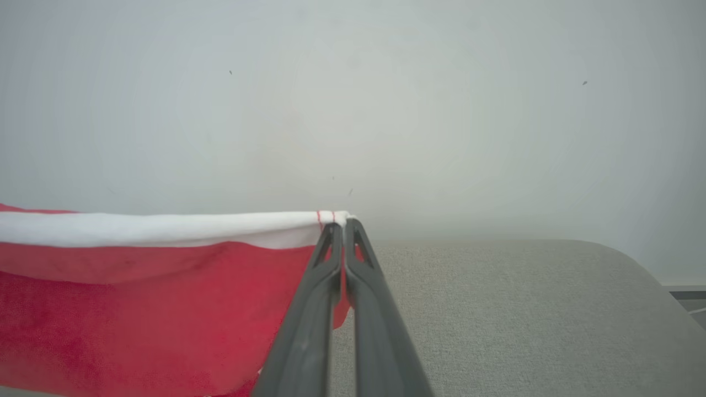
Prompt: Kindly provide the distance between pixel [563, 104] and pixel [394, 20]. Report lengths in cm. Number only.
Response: 29.5

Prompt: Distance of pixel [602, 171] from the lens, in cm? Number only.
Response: 46.2

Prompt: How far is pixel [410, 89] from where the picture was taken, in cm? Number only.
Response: 42.5

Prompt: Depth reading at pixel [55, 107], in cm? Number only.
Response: 50.4

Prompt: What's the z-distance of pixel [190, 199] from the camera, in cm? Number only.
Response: 59.0

